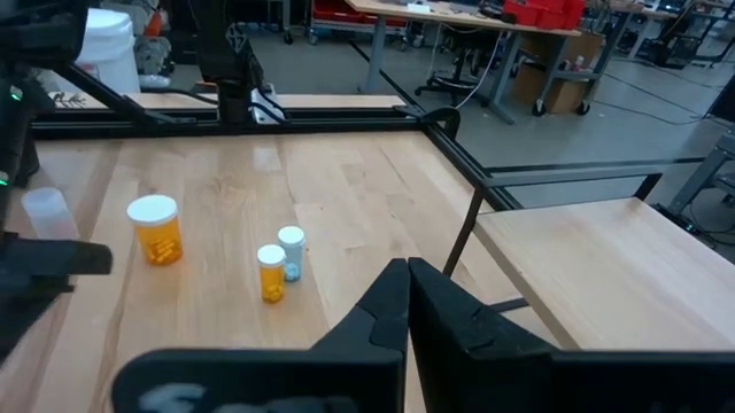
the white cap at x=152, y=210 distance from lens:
14.6in
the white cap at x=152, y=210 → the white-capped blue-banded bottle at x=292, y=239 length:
5.7in
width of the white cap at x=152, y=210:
1.8in
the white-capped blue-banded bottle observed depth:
14.8in
